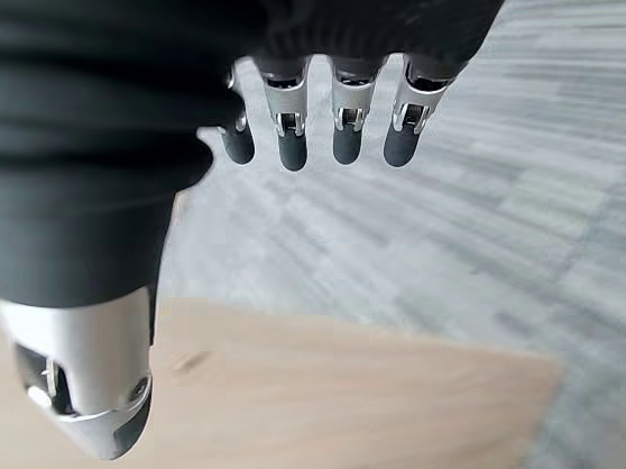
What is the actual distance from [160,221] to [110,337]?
0.024 meters

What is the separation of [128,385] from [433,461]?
40.4cm

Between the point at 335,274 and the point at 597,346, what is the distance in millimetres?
582

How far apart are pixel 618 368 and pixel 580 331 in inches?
2.62

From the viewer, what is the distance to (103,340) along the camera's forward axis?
64 millimetres

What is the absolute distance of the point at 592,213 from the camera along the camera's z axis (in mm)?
628

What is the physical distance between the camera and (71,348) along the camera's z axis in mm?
60

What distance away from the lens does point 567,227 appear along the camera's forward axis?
2.133 feet

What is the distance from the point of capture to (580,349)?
591 mm

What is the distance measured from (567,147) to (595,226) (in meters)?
0.155

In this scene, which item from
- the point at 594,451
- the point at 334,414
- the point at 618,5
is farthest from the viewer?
the point at 618,5

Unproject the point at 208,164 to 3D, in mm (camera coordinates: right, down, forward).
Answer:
(-21, -14, 68)

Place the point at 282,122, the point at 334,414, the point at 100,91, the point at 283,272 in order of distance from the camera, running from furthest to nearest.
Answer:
1. the point at 283,272
2. the point at 334,414
3. the point at 282,122
4. the point at 100,91

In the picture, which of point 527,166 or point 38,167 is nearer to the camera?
point 38,167

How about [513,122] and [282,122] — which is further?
[513,122]

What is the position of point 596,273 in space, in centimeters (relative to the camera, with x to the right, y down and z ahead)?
(44.7, 6.2, 60.4)

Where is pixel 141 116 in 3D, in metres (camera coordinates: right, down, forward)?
(-0.024, -0.017, 0.048)

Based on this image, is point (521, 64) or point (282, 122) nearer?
point (282, 122)

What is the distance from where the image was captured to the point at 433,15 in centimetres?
6.9

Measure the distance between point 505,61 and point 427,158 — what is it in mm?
245

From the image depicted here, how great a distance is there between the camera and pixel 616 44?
66.5 centimetres

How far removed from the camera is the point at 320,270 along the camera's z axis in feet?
3.520

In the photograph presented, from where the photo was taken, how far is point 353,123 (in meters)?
0.167
